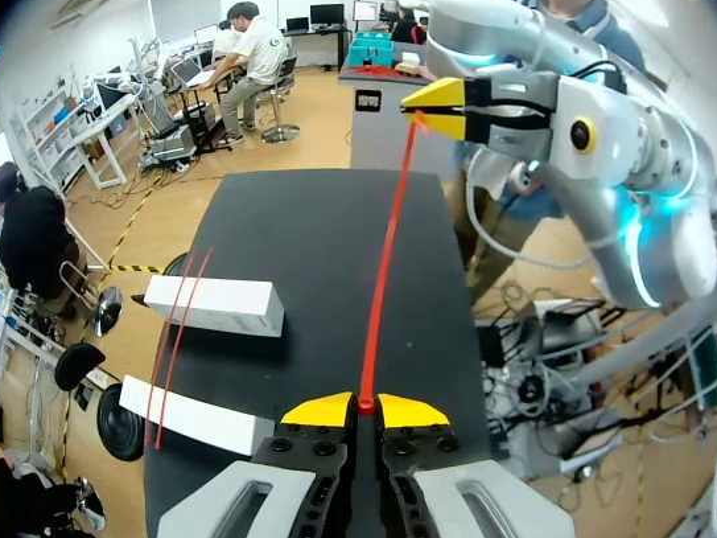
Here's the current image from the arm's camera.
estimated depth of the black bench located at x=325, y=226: 68.9 centimeters
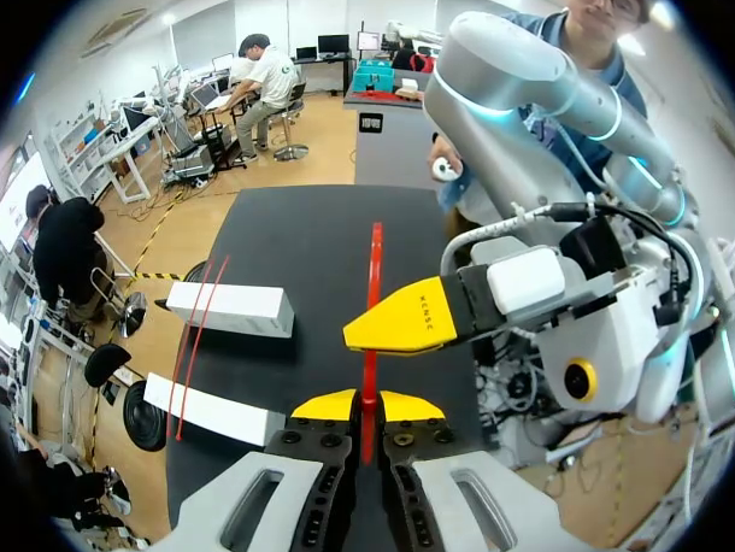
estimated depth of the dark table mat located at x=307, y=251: 65.7 centimeters
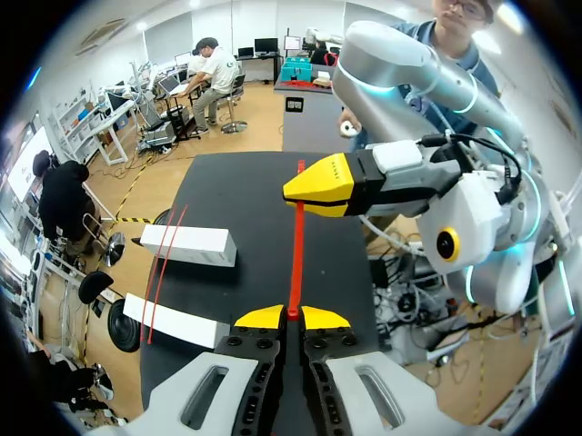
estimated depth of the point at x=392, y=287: 113.1 centimeters
